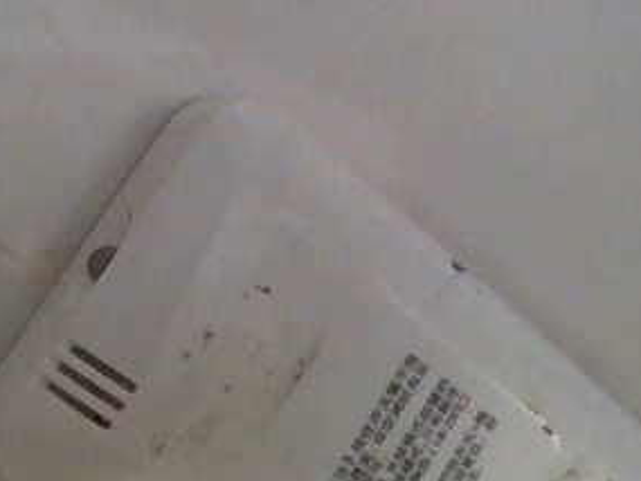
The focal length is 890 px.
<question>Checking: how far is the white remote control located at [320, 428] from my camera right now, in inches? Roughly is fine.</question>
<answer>4 in</answer>
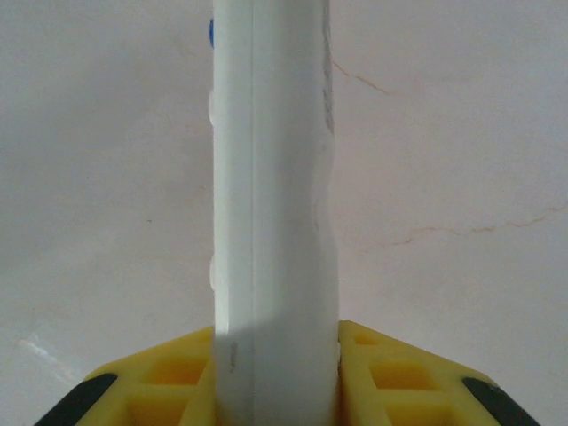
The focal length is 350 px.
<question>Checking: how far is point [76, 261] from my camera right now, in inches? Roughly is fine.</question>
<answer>8 in</answer>
